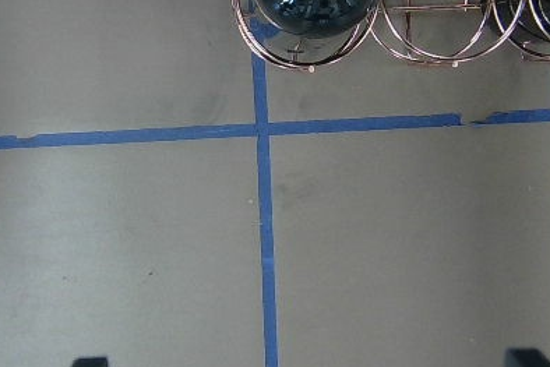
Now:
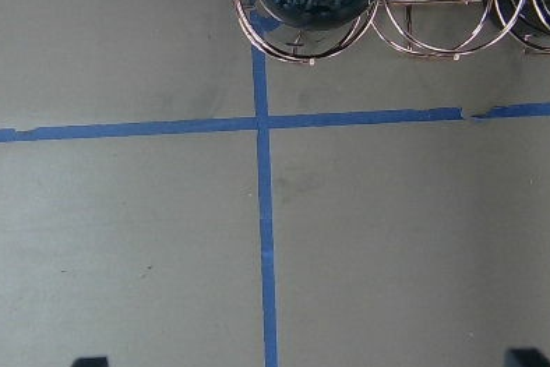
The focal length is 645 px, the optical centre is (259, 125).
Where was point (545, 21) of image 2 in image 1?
[543, 28]
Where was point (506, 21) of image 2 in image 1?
[504, 28]
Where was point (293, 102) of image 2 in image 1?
[293, 109]
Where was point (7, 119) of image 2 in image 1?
[8, 126]
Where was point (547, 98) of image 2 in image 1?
[546, 104]
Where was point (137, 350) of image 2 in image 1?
[138, 357]
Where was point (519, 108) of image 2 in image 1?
[518, 114]
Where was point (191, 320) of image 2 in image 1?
[192, 326]
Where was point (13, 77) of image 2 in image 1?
[14, 84]
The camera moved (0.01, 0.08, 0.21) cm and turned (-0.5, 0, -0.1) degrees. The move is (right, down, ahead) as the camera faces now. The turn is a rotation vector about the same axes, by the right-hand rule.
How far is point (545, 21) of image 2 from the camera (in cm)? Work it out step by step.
Same point in image 1: (543, 28)
Lens distortion: small
Corrected for the turn = (543, 28) rotated by (0.5, 0, 0.1) degrees = (544, 23)
Parallax in y = 23 - 21 = 2 px, too small to triangulate
Estimated depth ≈ 38.1 cm
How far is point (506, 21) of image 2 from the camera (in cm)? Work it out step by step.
Same point in image 1: (504, 28)
Lens distortion: small
Corrected for the turn = (504, 28) rotated by (0.5, 0, 0.1) degrees = (505, 23)
Parallax in y = 23 - 21 = 2 px, too small to triangulate
Estimated depth ≈ 43.7 cm
